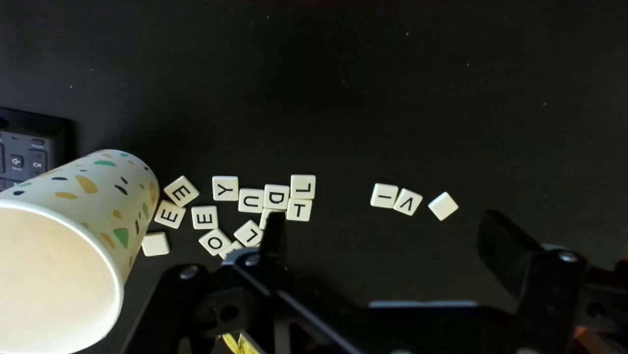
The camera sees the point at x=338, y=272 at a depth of 31 centimeters.
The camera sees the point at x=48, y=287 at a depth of 19 centimeters.
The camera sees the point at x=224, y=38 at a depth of 23 centimeters.
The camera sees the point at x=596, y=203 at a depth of 31 centimeters.
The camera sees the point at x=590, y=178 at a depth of 30 centimeters.
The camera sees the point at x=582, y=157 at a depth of 29 centimeters.
